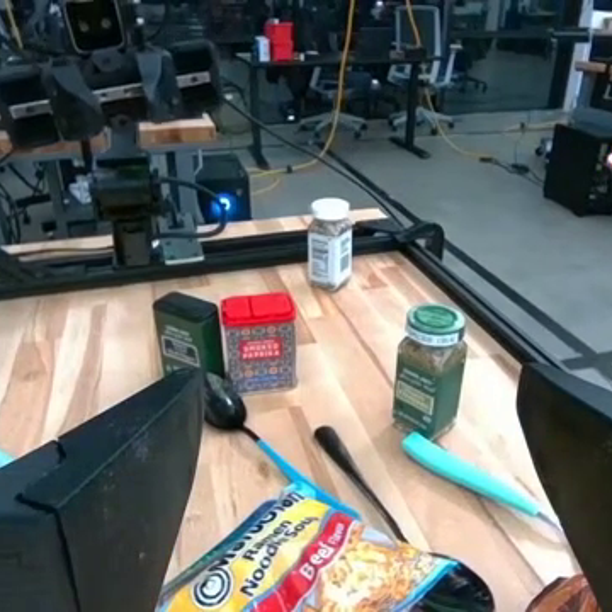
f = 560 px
Q: Suppose each object is pasted where the other one was. Is the green-lidded jar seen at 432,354 now to the right or left of the packet seen at 303,560?
A: left
Q: Which way in the image should the green-lidded jar be dragged so it ends up nearer the packet seen at 303,560, right or left?
A: left
Q: If a printer prints this photo starting from its top edge, which of the green-lidded jar or the packet seen at 303,560 gets printed first?
A: the green-lidded jar
